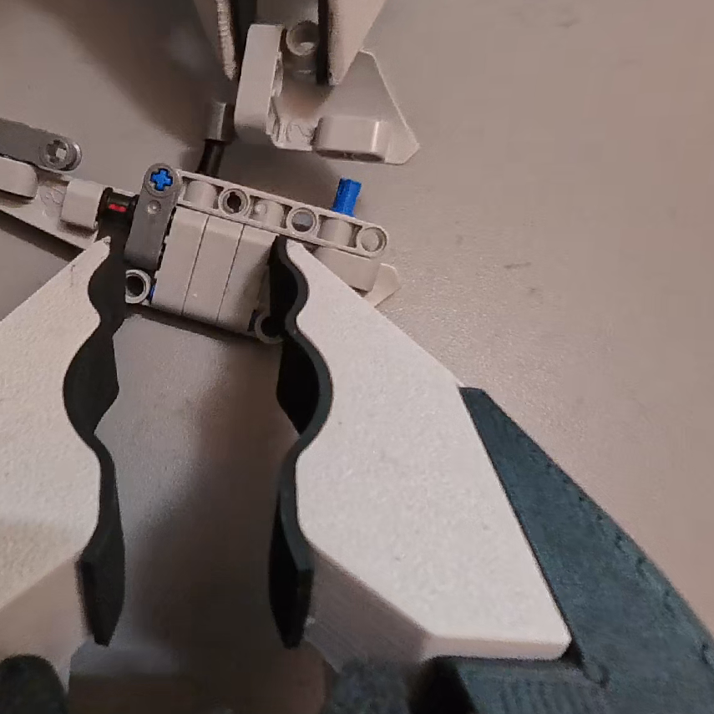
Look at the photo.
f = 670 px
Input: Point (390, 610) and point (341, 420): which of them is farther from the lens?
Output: point (341, 420)
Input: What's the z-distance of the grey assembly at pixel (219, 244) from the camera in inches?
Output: 6 in
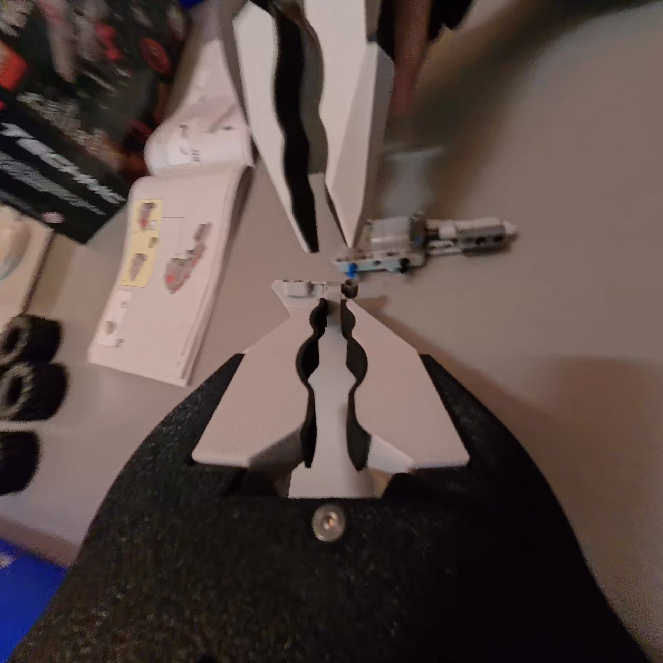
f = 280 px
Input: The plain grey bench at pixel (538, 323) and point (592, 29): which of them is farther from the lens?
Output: point (592, 29)
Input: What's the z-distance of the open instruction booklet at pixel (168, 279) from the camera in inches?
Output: 10 in
